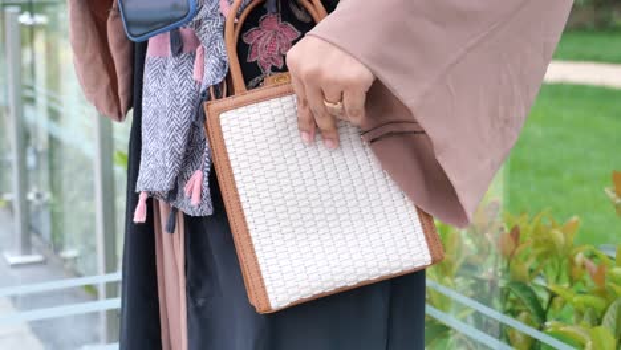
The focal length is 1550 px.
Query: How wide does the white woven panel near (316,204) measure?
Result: 18 cm
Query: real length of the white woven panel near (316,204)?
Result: 26 cm
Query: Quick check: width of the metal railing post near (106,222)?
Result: 5 cm
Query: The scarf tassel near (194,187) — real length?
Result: 4 cm
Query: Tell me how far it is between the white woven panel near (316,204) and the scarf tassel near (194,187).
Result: 15 cm
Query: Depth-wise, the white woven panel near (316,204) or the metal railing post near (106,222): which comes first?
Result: The white woven panel
